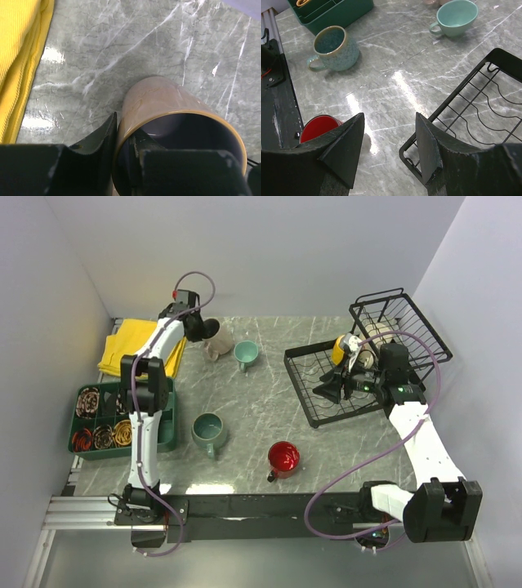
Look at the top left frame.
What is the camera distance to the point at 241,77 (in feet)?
0.858

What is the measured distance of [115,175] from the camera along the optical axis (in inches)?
3.97

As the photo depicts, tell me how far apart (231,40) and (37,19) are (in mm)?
254

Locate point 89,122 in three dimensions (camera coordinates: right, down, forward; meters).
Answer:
(-0.051, 0.030, 0.201)

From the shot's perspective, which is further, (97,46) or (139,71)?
(139,71)

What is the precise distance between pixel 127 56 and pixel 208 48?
123mm

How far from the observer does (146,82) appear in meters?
0.182

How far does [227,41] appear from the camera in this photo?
0.771 feet

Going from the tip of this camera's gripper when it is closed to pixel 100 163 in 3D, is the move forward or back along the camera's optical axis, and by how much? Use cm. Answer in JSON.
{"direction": "back", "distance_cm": 8.3}

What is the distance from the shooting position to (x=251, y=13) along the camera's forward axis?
233 millimetres

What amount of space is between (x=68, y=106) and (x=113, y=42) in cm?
9.2

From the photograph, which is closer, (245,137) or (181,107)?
(181,107)

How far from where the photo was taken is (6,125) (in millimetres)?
154

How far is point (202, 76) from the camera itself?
237mm

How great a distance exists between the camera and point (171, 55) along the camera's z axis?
0.212 m

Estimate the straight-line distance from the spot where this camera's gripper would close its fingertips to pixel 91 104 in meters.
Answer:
0.063

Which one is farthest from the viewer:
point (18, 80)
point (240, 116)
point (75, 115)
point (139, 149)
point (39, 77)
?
point (240, 116)

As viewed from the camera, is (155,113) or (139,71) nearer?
(155,113)

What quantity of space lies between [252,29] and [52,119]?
0.315 metres

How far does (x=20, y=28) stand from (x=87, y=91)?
0.294ft

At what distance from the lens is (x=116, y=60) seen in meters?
0.192

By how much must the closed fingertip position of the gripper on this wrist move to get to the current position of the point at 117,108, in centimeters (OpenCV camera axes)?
(-1.1, -0.6, 5.8)

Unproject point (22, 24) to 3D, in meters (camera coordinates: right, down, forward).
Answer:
(-0.083, -0.058, 0.122)

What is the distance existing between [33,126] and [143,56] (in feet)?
0.506

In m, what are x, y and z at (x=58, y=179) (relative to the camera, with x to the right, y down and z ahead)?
(-0.017, 0.019, 0.037)

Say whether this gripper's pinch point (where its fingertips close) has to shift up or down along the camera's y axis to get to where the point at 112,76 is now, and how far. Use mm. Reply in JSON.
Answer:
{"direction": "up", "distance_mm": 46}

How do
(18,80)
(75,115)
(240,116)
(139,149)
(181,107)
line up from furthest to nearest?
(240,116)
(75,115)
(18,80)
(181,107)
(139,149)
